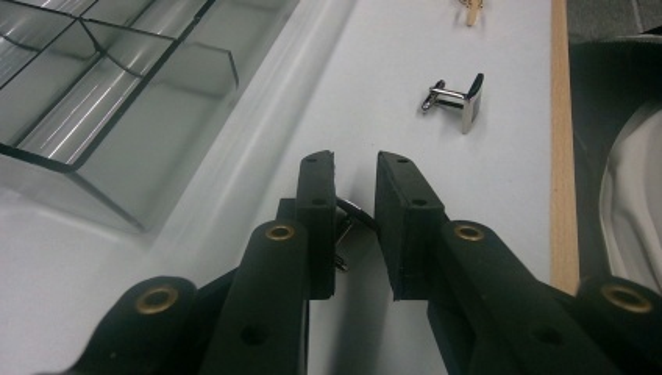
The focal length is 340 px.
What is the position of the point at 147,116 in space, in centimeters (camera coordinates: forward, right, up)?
(8.3, -4.5, 1.7)

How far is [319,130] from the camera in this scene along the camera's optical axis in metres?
0.130

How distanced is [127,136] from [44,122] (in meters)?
0.071

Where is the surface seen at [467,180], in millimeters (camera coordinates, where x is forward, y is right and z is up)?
(120, 49, 2)

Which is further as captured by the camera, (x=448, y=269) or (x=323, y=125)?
(x=323, y=125)

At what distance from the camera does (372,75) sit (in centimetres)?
14.5

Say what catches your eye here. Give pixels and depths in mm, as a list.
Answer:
- silver cufflink [348,227]: 99 mm

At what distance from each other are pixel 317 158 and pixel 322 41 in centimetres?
8.1

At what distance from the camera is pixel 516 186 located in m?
0.119

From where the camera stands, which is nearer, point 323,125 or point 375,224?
point 375,224

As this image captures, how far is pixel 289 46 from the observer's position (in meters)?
0.154

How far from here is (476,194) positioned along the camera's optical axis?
117 mm

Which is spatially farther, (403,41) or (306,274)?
(403,41)

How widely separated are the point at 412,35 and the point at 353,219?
4.10 inches

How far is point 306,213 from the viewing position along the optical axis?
3.05 inches

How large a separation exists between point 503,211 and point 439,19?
103 millimetres

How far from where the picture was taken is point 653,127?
0.650ft

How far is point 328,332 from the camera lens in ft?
0.312
